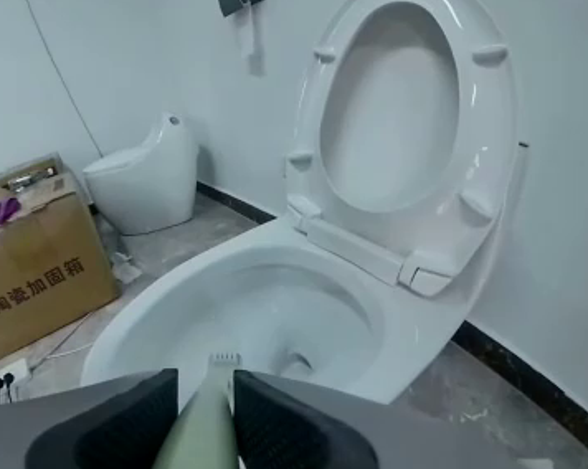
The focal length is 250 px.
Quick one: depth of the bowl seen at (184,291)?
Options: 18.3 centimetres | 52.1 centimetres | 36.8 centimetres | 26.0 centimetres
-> 36.8 centimetres
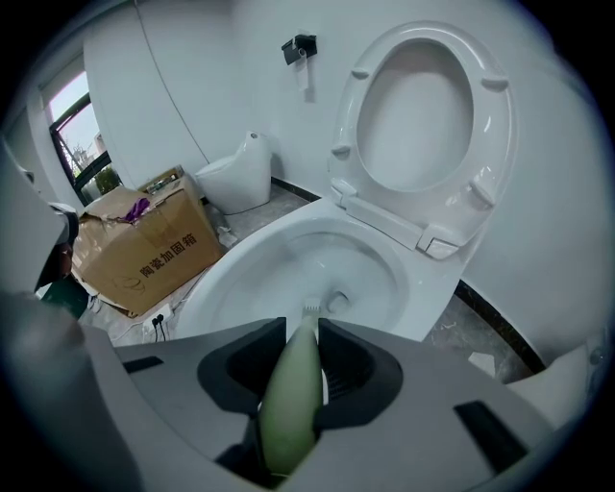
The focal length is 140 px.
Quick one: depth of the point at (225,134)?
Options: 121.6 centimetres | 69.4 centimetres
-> 121.6 centimetres
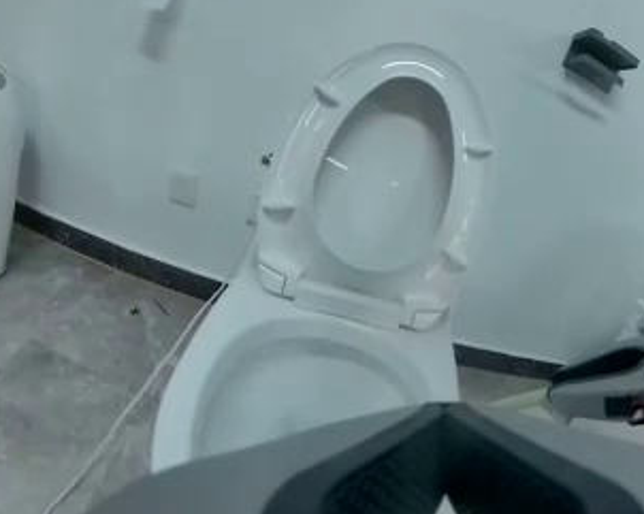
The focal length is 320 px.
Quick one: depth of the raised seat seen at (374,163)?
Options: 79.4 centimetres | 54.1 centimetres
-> 54.1 centimetres
